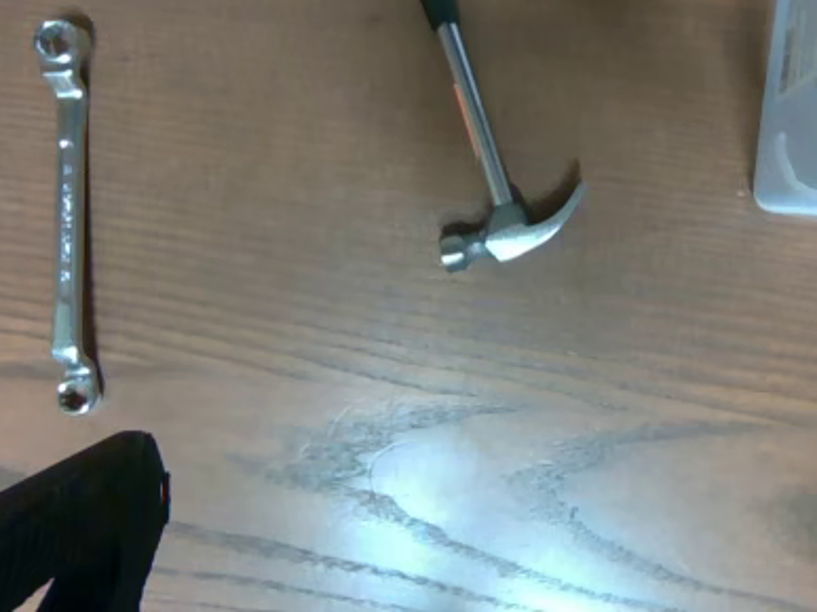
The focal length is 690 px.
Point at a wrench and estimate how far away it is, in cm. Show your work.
Position in the image: (62, 39)
Edge pixels: (61, 19), (73, 414)
Apparent size = √((73 − 61)² + (414 − 19)²) = 395 px
Real size ≈ 16.8 cm
Depth = focal length × real size ÷ apparent size = 690 × 16.8 ÷ 395 = 29.3 cm
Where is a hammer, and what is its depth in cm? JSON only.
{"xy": [507, 235], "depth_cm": 28.4}
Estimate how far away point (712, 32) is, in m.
0.30
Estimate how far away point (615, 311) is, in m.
0.30
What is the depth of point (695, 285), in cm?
29.7
